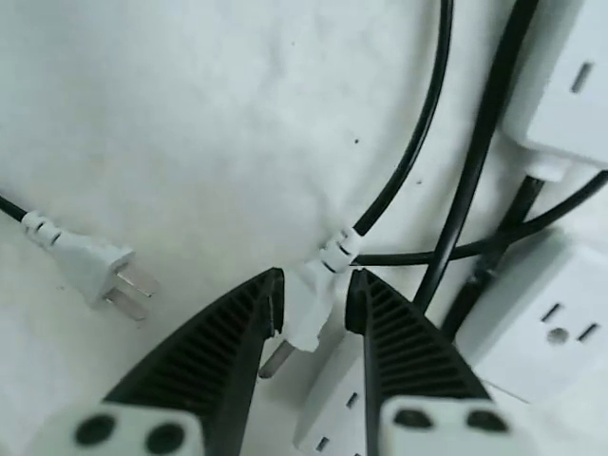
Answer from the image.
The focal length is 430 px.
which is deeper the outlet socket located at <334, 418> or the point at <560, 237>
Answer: the outlet socket located at <334, 418>
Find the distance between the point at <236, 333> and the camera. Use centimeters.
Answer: 10.4 centimeters
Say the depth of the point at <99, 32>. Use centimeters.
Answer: 13.3 centimeters
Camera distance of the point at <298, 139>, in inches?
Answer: 5.3 inches
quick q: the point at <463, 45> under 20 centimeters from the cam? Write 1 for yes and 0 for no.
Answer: 1
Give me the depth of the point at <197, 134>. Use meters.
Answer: 0.139 meters
